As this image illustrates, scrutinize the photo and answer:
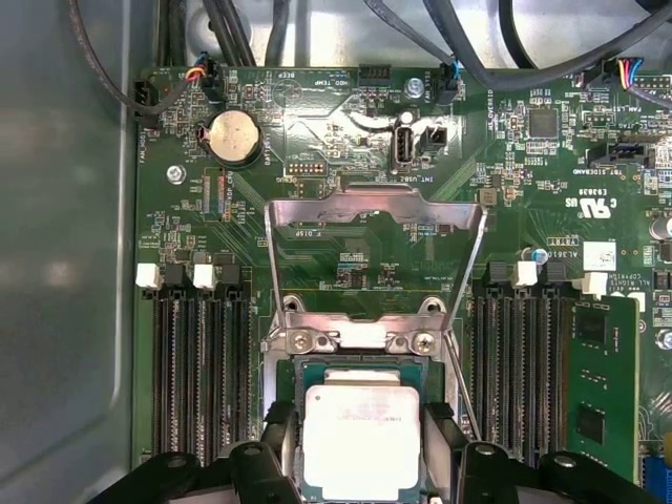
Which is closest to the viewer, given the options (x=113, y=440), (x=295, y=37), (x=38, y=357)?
(x=38, y=357)

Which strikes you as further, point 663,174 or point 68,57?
point 663,174

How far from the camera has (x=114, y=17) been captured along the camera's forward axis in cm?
15.2

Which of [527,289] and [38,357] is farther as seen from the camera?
[527,289]

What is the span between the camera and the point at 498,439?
0.160 m

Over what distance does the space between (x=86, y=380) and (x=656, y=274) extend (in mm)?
215

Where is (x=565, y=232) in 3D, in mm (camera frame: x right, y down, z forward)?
(92, -10, 164)

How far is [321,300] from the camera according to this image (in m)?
0.164

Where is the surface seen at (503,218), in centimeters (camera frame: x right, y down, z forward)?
(6.7, -1.5, 16.5)

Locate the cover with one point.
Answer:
(374, 205)

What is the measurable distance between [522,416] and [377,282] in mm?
76

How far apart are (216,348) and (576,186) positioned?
0.156 metres

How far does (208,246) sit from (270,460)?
0.090 m

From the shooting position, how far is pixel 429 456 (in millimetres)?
143

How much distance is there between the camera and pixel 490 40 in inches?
7.05

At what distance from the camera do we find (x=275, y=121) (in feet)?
0.545

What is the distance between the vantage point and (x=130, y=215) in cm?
16.4

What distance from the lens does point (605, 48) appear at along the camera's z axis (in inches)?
6.12
